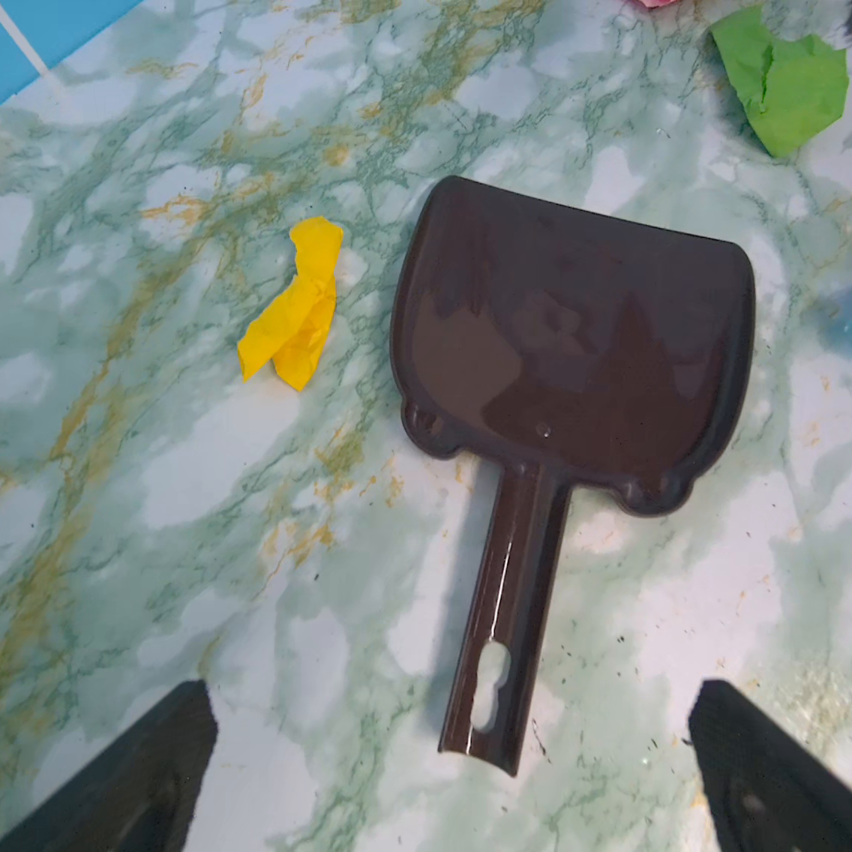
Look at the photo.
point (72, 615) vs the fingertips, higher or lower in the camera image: higher
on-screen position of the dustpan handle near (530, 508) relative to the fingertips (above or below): above
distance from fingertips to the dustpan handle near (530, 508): 124 mm
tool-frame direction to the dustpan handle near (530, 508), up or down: down
